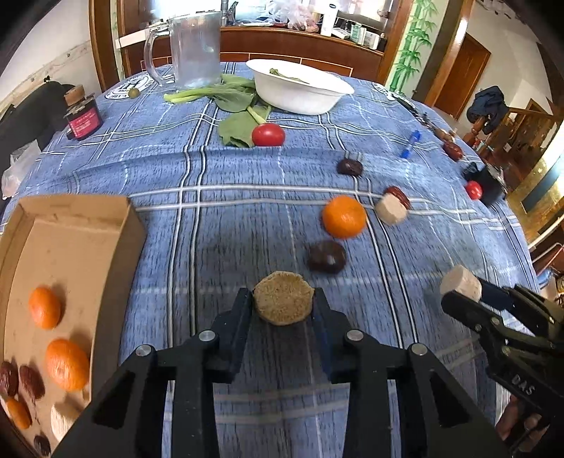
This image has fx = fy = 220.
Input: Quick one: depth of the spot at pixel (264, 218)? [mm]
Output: approximately 164 millimetres
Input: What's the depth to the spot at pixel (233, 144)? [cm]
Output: approximately 19.6 centimetres
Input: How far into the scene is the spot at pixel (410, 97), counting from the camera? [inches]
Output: approximately 29.9 inches
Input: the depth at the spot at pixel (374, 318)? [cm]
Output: approximately 13.5 centimetres
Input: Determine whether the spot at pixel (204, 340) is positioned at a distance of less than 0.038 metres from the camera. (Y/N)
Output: N
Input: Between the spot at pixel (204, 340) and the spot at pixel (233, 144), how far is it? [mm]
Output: approximately 180 millimetres
